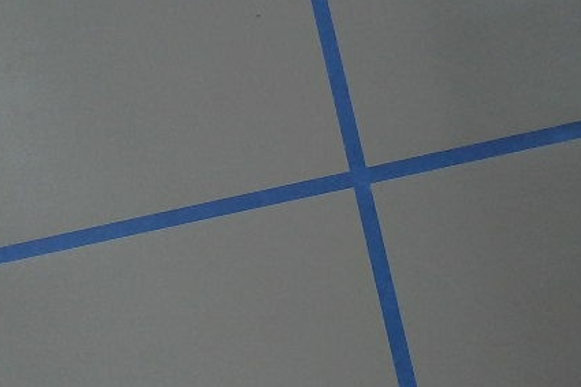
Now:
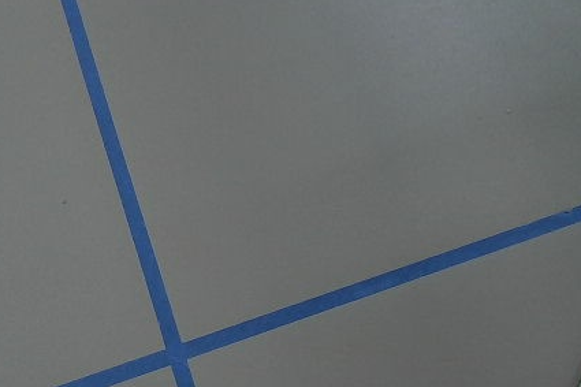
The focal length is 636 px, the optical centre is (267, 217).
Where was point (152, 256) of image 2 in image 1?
[343, 78]
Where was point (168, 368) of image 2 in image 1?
[351, 189]
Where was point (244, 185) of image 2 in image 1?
[445, 13]
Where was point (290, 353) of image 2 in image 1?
[476, 189]
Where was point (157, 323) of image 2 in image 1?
[343, 145]
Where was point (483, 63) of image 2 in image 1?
out of view
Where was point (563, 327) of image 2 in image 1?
out of view
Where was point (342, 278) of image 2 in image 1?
[540, 120]
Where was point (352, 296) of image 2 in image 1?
[548, 139]
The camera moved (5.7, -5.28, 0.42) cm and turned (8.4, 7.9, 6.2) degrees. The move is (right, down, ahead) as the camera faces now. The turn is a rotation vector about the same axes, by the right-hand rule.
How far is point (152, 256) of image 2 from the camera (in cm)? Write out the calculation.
Same point in image 1: (343, 78)
Lens distortion: small
Corrected for the turn = (343, 78) rotated by (-8.4, -7.9, -6.2) degrees = (244, 171)
Disparity in x = 244 - 152 = 92 px
Pixels from centre = 244 - 267 = -23 px
Depth = (focal length · move right - pixels from centre · move ahead) / disparity = (636 · 5.7 - (-23) · 0.42) / 92 = (3625.2 - (-9.66)) / 92 = 3634.86 / 92 = 39.5 cm
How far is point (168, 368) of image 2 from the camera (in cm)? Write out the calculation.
Same point in image 1: (351, 189)
Lens distortion: small
Corrected for the turn = (351, 189) rotated by (-8.4, -7.9, -6.2) degrees = (265, 278)
Disparity in x = 265 - 168 = 97 px
Pixels from centre = 265 - 267 = -2 px
Depth = (focal length · move right - pixels from centre · move ahead) / disparity = (636 · 5.7 - (-2) · 0.42) / 97 = (3625.2 - (-0.84)) / 97 = 3626.04 / 97 = 37.4 cm
